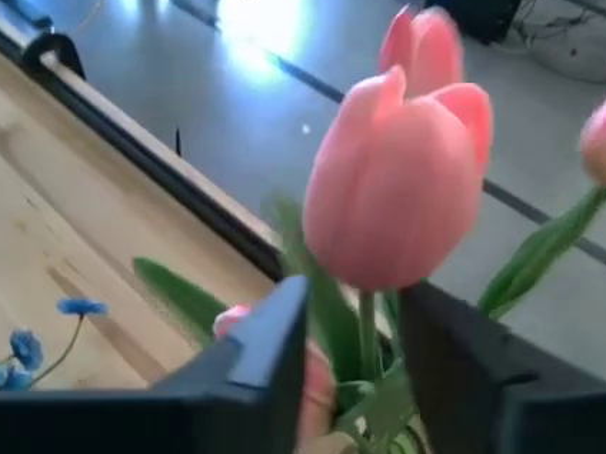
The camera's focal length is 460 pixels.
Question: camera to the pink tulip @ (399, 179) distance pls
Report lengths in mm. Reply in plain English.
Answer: The pink tulip @ (399, 179) sits about 80 mm away.

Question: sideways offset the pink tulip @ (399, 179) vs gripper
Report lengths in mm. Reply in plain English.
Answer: My estimate is 4 mm to the right.

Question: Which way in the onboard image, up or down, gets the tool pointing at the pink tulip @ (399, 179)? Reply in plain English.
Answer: Looks like up.

